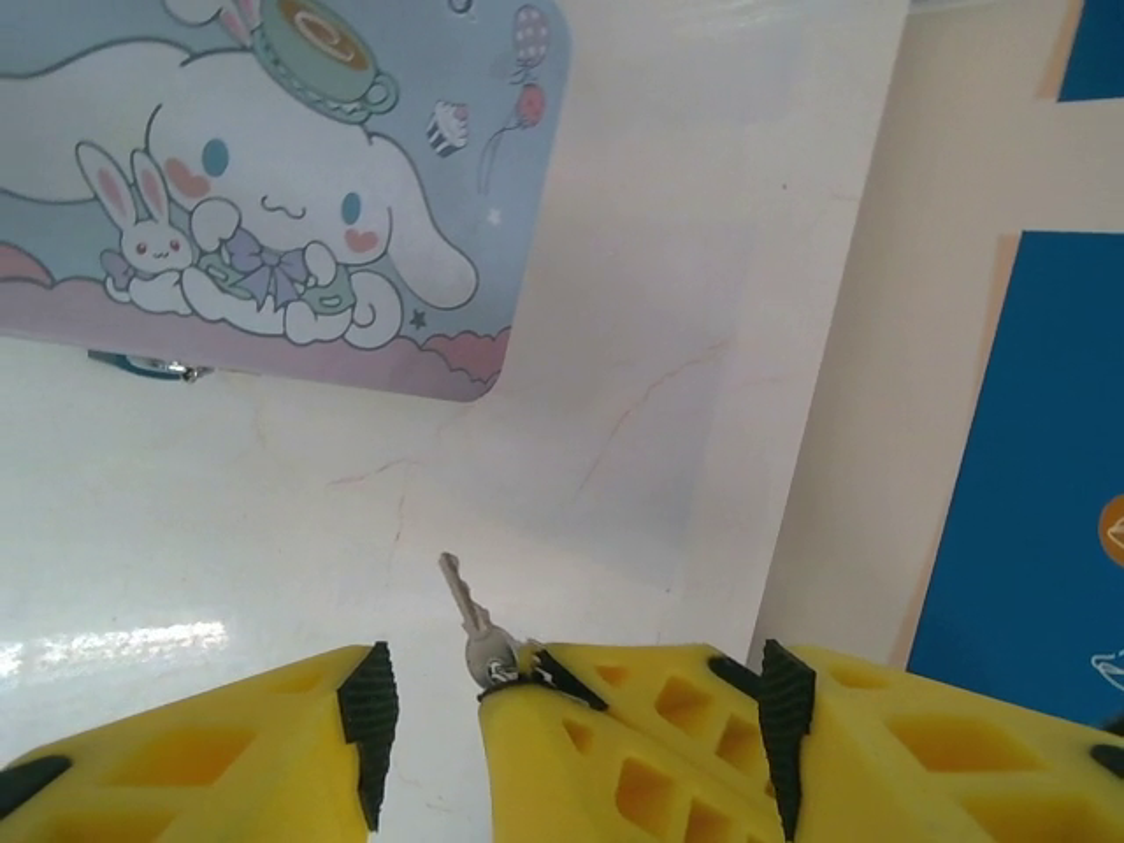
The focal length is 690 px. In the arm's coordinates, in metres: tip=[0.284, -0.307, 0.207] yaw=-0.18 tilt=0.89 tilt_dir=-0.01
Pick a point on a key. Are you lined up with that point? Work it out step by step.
Key: pixel (489, 648)
Spot straight below the gripper: (93, 421)
Gap right in the image ~ 0.017 m
Gap up in the image ~ -0.020 m
Image right, in the arm's axes = (cos(yaw), sin(yaw)) = (cos(-0.18), sin(-0.18)) = (0.984, -0.179)
Image up, in the arm's axes = (-sin(yaw), cos(yaw)) = (0.179, 0.984)
Move = gap right * image right + gap up * image up = 0.017 * (0.984, -0.179) + (-0.020) * (0.179, 0.984) = (0.013, -0.023) m
New position = tip + move = (0.284, -0.307) + (0.013, -0.023) = (0.297, -0.330) m
Distance to move = sqrt(0.013**2 + (-0.023)**2) = 0.026 m
Lined up (within 0.02 m)? 0.026 >= 0.02, so no
